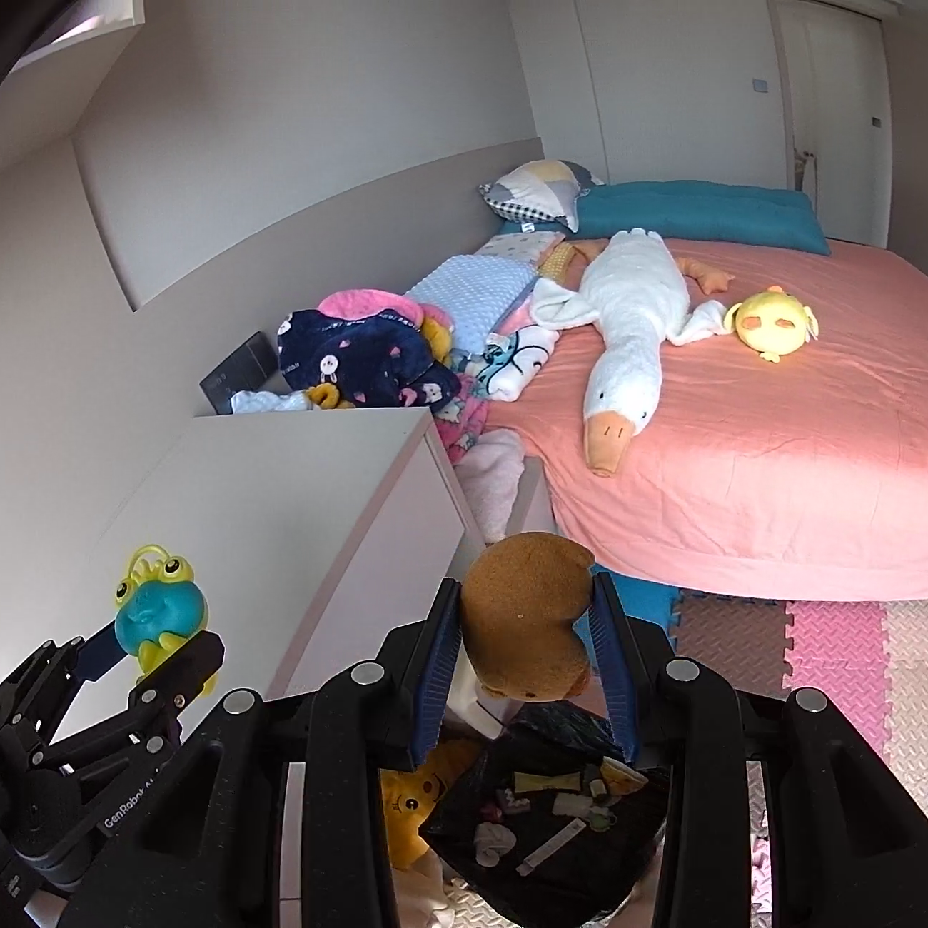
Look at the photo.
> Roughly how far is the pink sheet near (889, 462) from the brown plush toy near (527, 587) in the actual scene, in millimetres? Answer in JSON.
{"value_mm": 857}
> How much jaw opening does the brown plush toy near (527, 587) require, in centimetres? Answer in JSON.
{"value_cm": 2.9}
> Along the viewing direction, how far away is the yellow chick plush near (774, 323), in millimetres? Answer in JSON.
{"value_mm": 818}
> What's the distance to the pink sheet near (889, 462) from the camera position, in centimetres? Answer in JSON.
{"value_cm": 61.9}
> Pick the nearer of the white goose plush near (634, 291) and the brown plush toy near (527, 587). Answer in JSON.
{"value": "brown plush toy"}
